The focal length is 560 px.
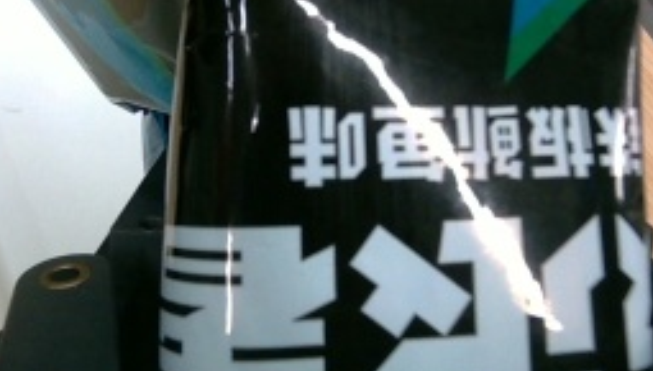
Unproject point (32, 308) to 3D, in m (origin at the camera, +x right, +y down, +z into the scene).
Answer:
(-0.036, 0.015, 0.067)

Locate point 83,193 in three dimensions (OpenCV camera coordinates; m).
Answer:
(-0.113, 0.003, 0.255)

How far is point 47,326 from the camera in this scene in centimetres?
6.4

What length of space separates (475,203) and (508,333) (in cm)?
1.5

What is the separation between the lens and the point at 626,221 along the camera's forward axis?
66 millimetres

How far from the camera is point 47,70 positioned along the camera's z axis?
269 mm

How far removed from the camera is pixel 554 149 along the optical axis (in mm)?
63

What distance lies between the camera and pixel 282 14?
0.059 meters

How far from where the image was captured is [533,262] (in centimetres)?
6.3

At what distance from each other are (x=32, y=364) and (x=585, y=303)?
0.198 feet

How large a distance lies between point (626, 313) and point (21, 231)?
0.243 metres

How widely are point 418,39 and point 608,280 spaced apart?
3.5 centimetres

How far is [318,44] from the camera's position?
59 mm

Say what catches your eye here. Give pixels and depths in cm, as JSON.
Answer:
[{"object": "snack bag", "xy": [408, 149], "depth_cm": 6.1}]

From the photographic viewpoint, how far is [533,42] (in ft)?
0.206
